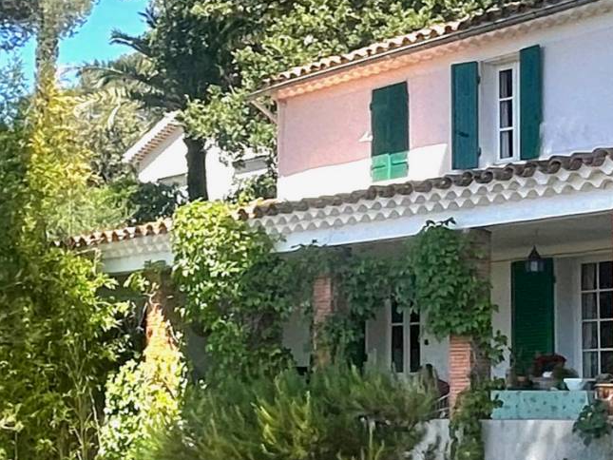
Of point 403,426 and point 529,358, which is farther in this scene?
point 529,358

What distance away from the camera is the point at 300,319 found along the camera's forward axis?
46.2 ft

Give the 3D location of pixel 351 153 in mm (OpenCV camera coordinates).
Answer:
(673, -1141, 18775)

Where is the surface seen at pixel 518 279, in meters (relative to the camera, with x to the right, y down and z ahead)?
(2.55, 0.60, 15.10)

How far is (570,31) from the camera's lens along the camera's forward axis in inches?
590

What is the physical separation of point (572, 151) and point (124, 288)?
5910 millimetres

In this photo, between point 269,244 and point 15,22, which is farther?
point 15,22

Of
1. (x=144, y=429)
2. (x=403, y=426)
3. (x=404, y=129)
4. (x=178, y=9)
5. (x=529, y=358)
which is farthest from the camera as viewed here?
(x=178, y=9)

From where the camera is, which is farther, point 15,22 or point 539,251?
point 15,22

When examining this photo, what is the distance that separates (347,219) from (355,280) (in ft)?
2.15

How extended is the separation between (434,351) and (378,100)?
12.5 feet

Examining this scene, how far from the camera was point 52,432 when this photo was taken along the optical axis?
14.8 m

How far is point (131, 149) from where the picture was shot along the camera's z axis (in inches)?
1564

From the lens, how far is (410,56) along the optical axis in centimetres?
1726

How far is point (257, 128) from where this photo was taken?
944 inches

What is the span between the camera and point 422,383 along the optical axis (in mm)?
9533

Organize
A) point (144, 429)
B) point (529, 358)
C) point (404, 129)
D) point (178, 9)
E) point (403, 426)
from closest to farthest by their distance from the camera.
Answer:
point (403, 426) → point (144, 429) → point (529, 358) → point (404, 129) → point (178, 9)

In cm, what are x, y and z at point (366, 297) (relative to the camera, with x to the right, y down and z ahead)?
(63, 70, 1327)

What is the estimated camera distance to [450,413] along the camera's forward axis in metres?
11.6

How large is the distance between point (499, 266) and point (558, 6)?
3.23m

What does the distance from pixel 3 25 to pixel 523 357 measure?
9.13 metres

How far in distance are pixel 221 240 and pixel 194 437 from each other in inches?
232

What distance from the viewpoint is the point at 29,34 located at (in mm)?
18621
